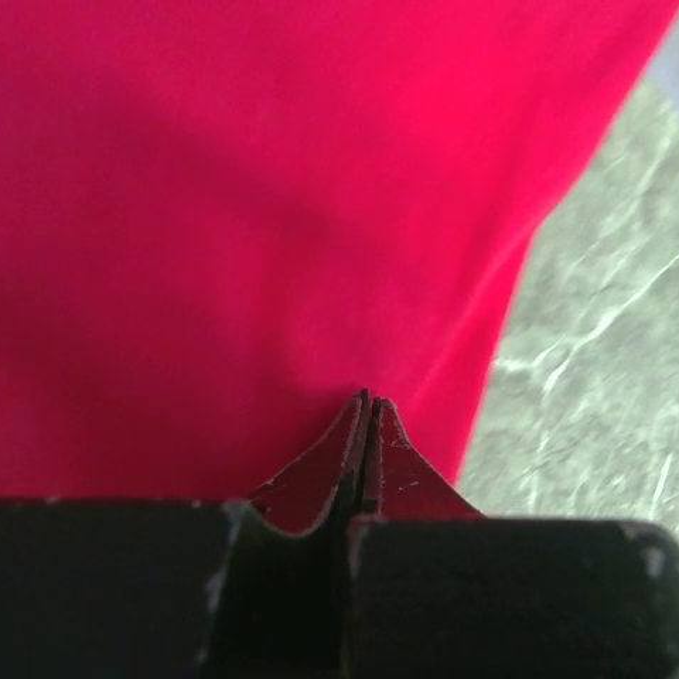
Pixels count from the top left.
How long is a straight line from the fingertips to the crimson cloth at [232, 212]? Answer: 6.6 centimeters
